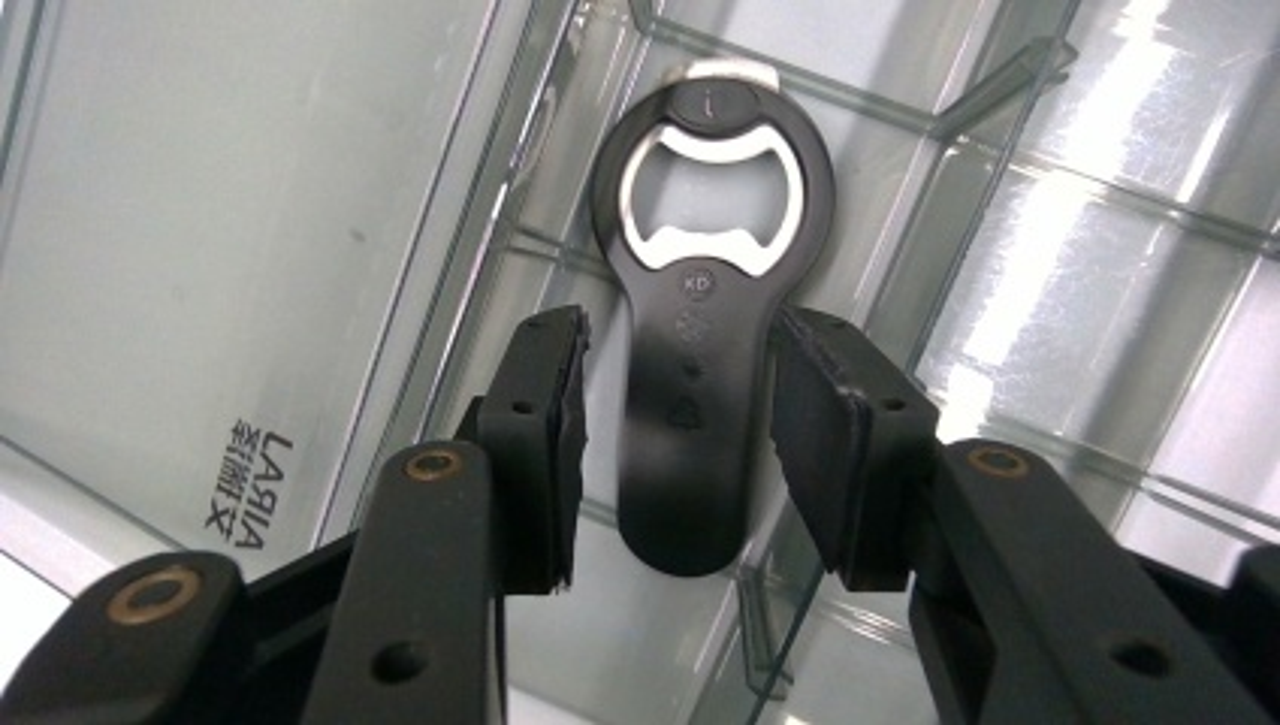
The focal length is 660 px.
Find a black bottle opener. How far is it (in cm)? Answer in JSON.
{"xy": [707, 282], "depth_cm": 12.2}
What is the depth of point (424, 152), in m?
0.14
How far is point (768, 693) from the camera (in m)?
0.14
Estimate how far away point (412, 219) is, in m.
0.14
